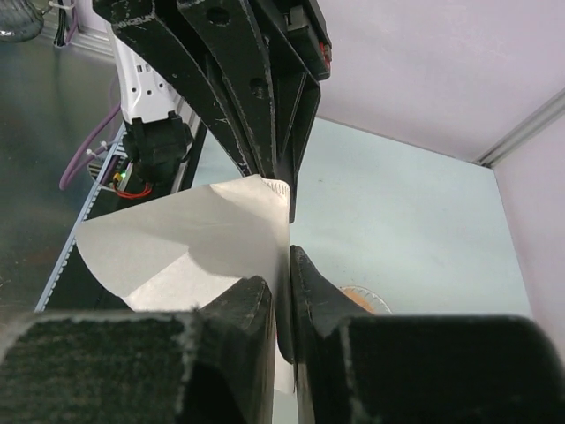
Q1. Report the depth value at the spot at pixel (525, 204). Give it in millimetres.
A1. approx. 769 millimetres

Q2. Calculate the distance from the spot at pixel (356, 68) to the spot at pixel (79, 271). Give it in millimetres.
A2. approx. 643 millimetres

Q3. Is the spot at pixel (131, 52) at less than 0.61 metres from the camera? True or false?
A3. true

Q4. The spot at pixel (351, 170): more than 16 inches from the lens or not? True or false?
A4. true

